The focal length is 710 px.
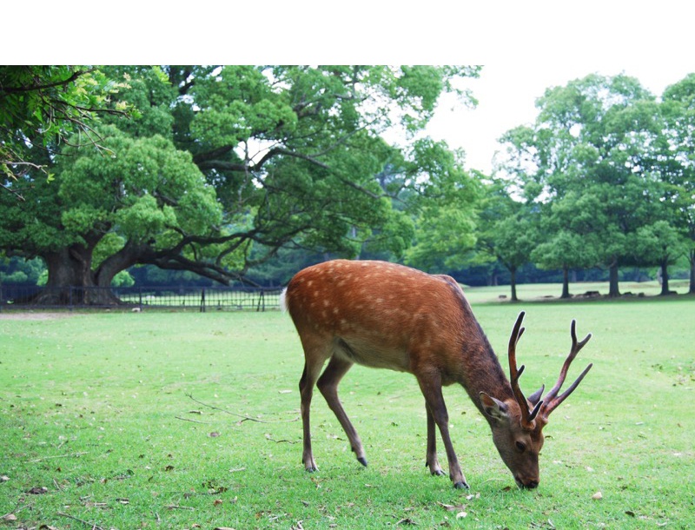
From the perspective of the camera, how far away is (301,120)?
49.0 feet

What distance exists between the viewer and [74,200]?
12688 millimetres

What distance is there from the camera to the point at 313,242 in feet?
52.2

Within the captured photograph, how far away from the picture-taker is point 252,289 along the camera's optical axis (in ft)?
51.0

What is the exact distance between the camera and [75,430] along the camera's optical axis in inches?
160

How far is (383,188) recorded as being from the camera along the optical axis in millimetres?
16609

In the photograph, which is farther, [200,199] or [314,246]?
[314,246]

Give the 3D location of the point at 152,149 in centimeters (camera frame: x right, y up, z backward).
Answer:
(-319, 189, -1166)

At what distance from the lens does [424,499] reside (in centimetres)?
271

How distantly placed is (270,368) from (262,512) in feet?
12.3

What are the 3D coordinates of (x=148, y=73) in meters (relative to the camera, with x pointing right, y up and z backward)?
(-3.39, 3.27, -12.16)

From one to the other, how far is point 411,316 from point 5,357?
17.2ft

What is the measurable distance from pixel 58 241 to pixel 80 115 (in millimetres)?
10265

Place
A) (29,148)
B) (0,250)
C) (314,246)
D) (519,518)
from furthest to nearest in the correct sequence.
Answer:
(314,246), (0,250), (29,148), (519,518)

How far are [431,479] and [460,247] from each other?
15.2m

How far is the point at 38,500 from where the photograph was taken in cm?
277

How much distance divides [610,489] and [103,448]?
243 cm

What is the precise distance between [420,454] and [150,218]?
900cm

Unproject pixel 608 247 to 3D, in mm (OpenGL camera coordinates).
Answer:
(6054, 413, -16516)

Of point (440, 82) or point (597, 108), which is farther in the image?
point (597, 108)

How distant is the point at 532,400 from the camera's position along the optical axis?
2795 millimetres

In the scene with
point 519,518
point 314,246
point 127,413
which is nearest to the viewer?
point 519,518

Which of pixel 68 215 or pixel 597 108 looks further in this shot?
pixel 597 108
